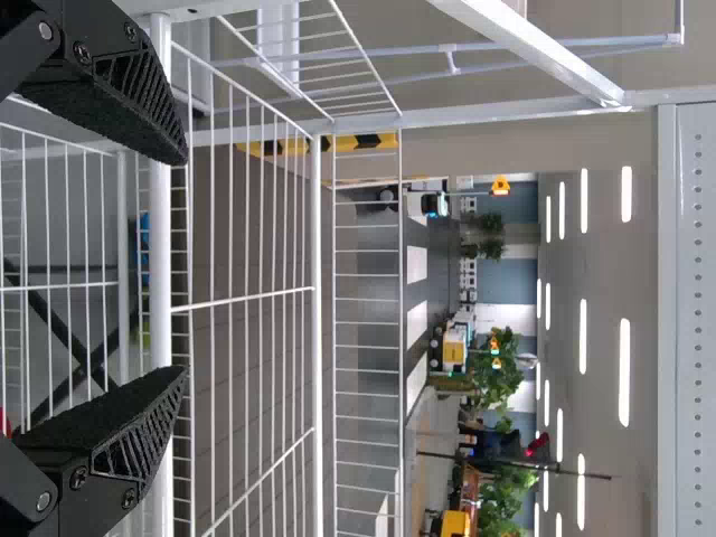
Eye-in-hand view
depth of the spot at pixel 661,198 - 40.4 centimeters
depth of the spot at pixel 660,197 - 40.4 centimeters
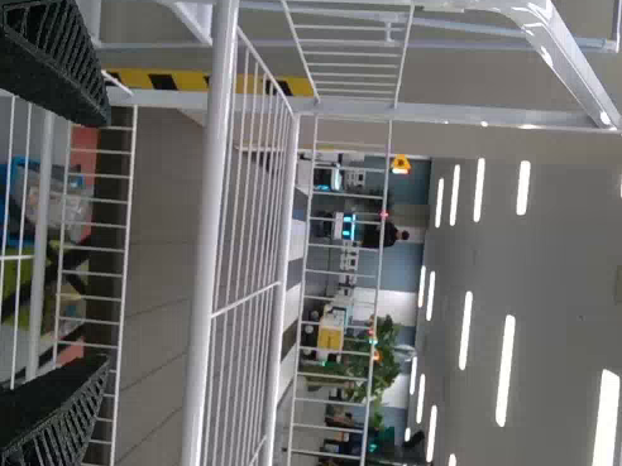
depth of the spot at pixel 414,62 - 149.2 centimeters
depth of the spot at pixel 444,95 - 147.8 centimeters
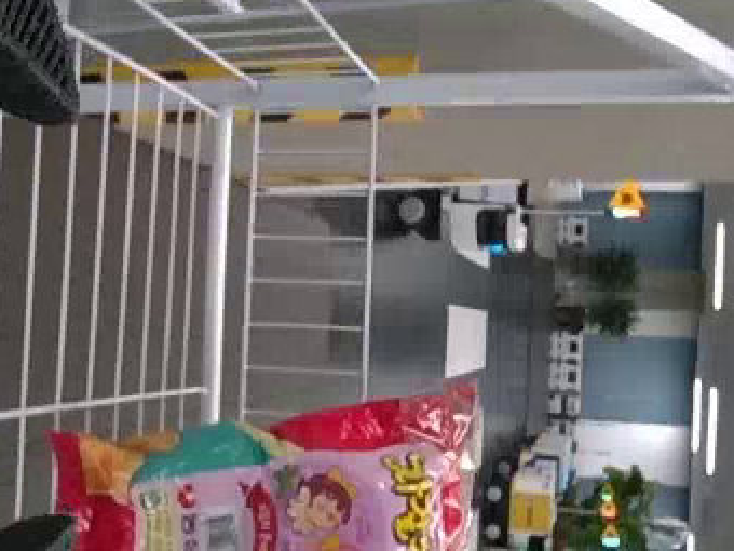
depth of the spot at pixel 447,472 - 45.9 centimeters
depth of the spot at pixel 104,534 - 37.4 centimeters
